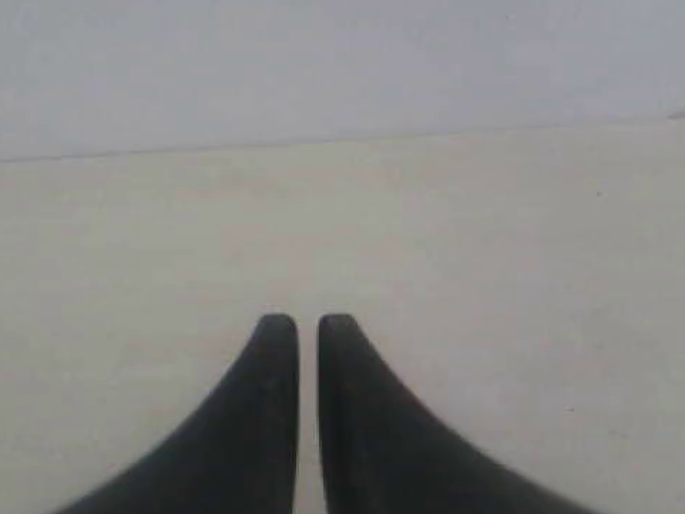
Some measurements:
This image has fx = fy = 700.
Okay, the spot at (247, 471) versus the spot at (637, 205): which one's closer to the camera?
the spot at (247, 471)

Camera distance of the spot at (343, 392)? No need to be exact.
91 mm

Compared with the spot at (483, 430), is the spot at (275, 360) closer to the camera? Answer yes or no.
yes

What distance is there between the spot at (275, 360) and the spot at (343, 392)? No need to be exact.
12 mm

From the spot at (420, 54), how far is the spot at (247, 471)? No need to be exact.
569 mm

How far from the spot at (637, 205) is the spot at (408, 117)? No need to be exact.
205 mm

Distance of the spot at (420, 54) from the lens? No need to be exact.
599 mm

